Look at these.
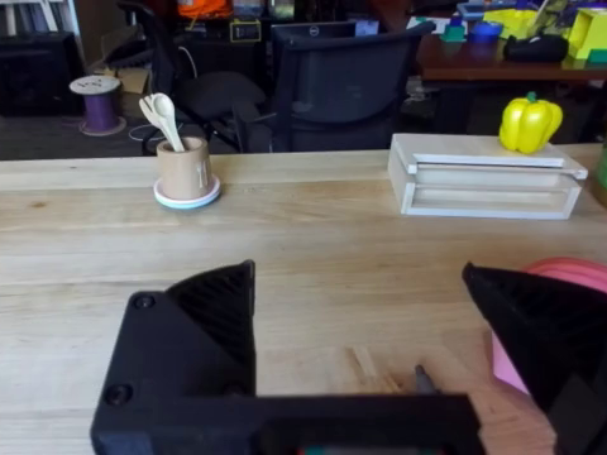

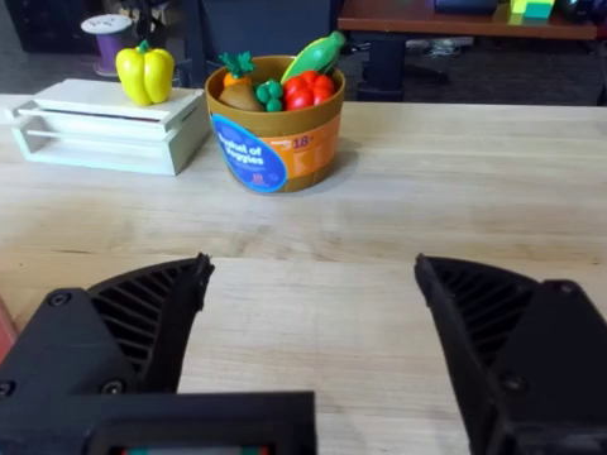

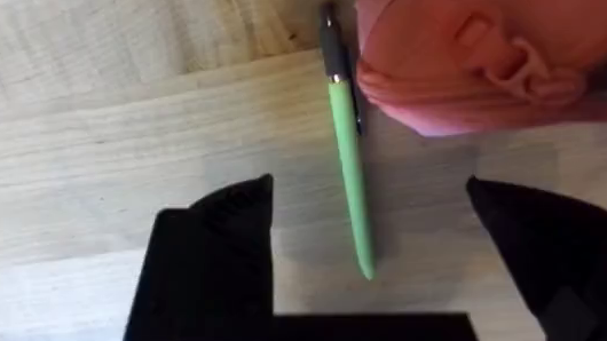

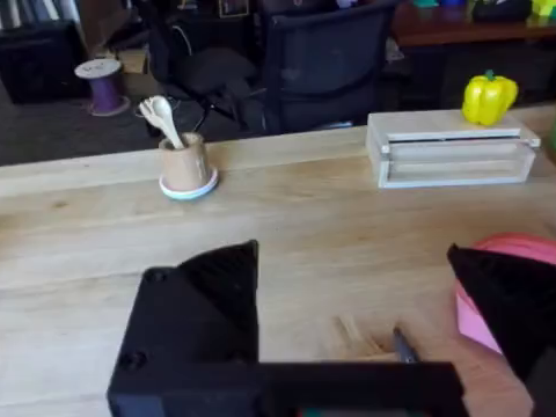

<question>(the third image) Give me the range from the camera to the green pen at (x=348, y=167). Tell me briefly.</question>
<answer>About 0.22 metres from the camera.</answer>
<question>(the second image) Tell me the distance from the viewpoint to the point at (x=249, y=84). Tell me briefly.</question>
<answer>0.45 metres, roughly.</answer>
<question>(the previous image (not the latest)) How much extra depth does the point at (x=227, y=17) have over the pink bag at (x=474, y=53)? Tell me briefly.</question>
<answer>That's about 0.04 metres.</answer>
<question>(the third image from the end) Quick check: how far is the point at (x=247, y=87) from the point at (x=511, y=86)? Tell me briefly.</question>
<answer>Just about 2.24 metres.</answer>
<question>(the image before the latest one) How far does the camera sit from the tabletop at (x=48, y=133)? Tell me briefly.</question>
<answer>Depth: 0.21 metres.</answer>
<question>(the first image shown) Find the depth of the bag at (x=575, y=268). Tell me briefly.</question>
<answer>About 0.33 metres from the camera.</answer>
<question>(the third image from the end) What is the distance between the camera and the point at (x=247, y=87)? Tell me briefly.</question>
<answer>It's about 0.44 metres away.</answer>
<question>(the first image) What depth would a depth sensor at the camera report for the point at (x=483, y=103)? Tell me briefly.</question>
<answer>I'd say 2.60 metres.</answer>
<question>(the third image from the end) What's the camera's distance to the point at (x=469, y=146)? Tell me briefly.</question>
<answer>I'd estimate 0.54 metres.</answer>
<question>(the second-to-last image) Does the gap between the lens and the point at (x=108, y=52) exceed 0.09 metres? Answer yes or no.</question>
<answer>yes</answer>
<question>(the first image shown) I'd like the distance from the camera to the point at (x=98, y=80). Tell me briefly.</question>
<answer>I'd say 2.44 metres.</answer>
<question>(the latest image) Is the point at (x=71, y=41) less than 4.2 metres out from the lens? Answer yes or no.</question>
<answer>yes</answer>
